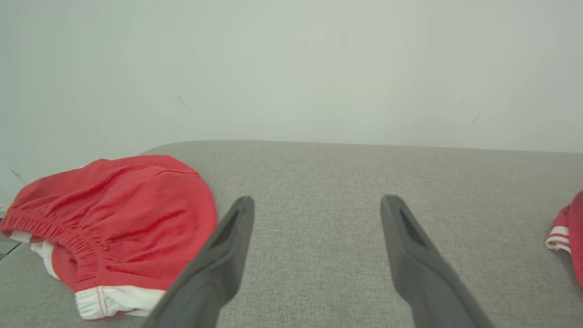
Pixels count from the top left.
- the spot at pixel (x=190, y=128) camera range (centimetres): 69
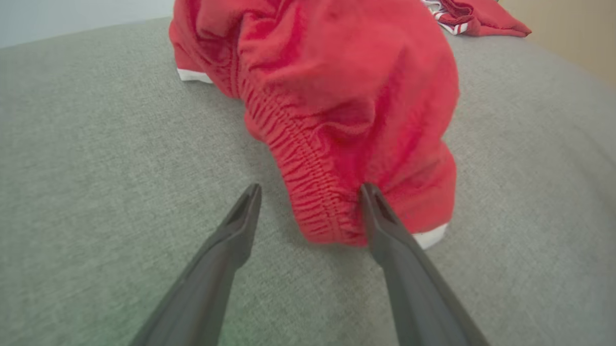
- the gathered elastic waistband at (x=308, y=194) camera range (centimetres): 10
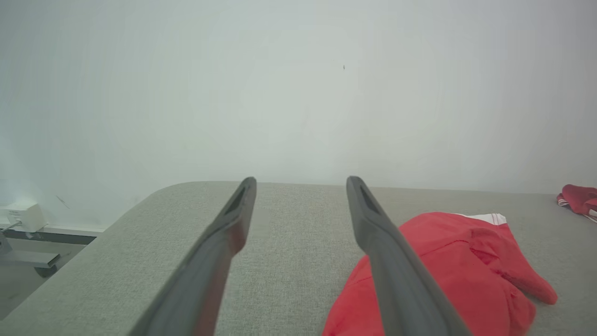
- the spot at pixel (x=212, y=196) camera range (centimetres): 44
